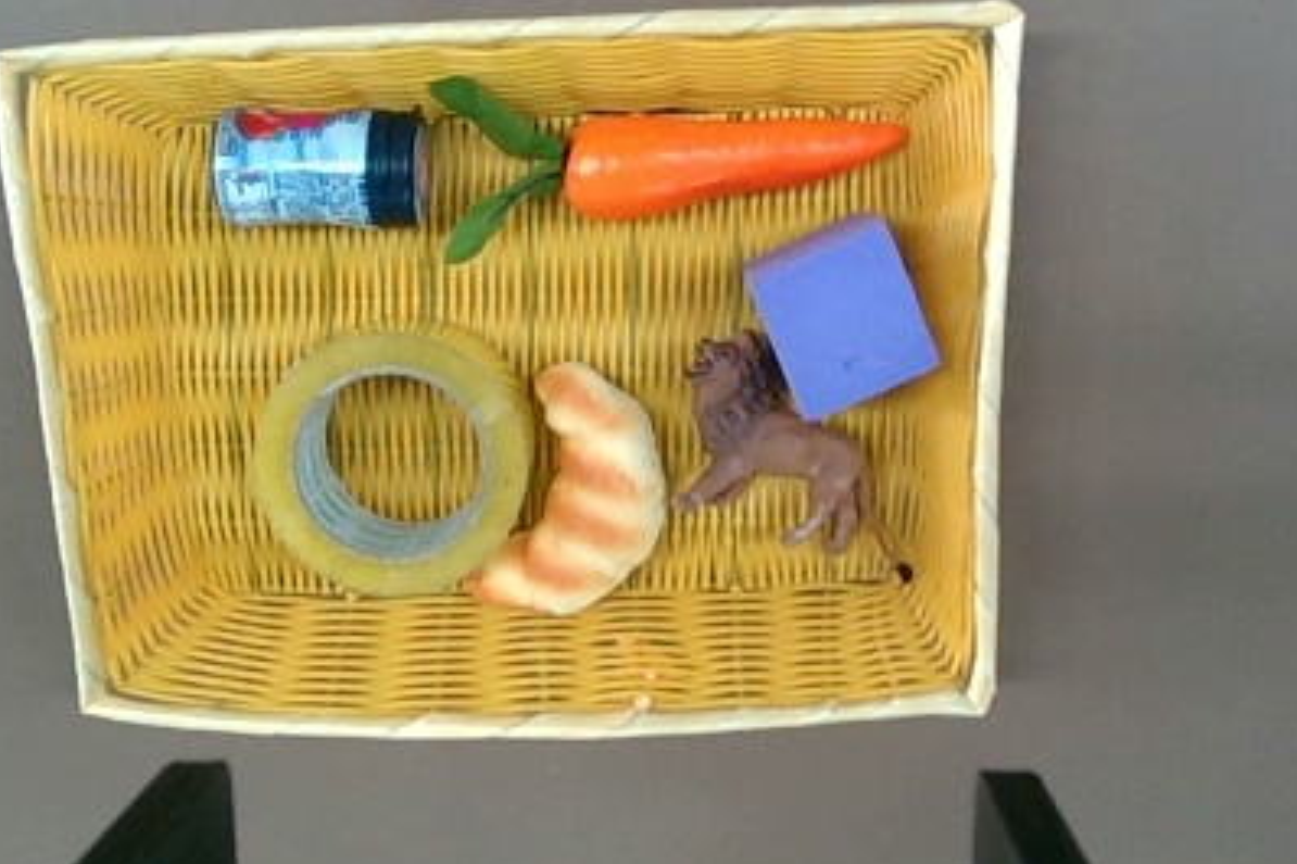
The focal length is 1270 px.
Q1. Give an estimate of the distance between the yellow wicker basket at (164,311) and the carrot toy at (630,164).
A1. Straight line: 0.219 m.

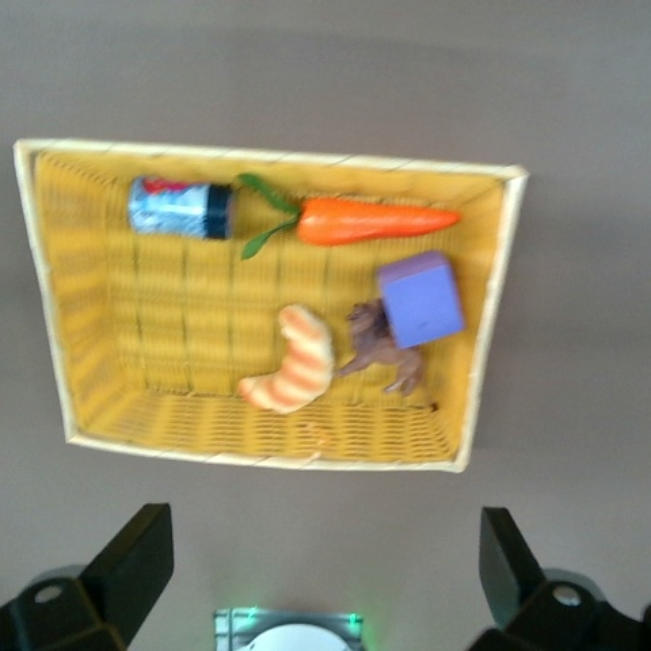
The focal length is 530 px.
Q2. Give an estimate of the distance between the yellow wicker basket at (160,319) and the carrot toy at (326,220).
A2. Straight line: 0.198 m.

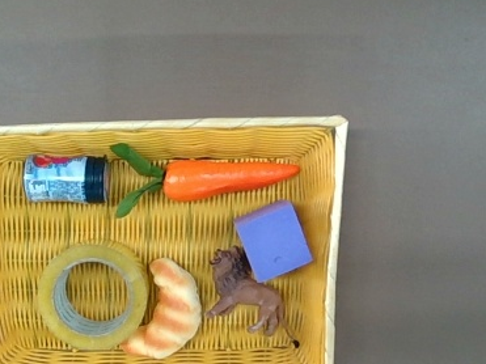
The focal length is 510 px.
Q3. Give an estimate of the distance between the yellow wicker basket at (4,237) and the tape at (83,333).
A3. Straight line: 0.140 m.

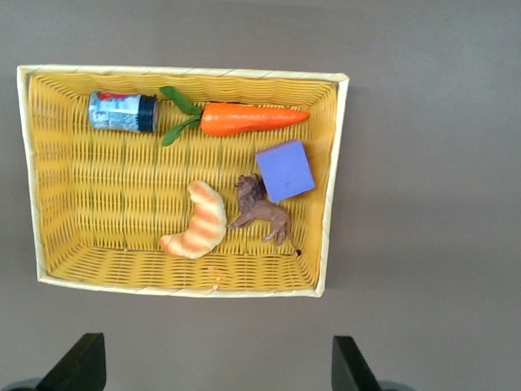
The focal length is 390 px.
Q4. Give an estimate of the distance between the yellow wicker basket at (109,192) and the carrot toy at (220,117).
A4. Straight line: 0.193 m.

